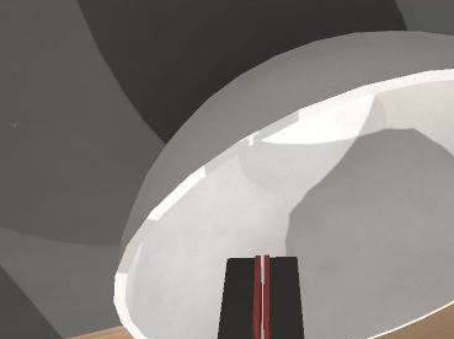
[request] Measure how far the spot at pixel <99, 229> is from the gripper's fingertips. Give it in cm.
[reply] 10.6 cm.
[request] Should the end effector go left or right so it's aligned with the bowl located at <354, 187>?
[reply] Right.
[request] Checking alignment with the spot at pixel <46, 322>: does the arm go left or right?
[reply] Left.
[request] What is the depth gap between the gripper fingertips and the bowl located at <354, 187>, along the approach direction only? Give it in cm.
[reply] 8.9 cm.
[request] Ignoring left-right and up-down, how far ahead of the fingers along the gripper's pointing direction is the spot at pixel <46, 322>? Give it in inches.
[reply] 3.3 in.
